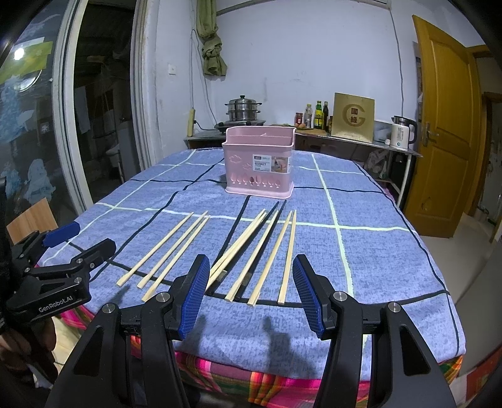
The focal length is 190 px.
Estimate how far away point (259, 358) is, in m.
0.120
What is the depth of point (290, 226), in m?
0.312
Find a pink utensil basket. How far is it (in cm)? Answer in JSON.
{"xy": [259, 153], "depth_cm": 37.0}
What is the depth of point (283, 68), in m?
1.375
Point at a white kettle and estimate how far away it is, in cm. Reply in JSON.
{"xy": [400, 136], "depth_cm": 95.3}
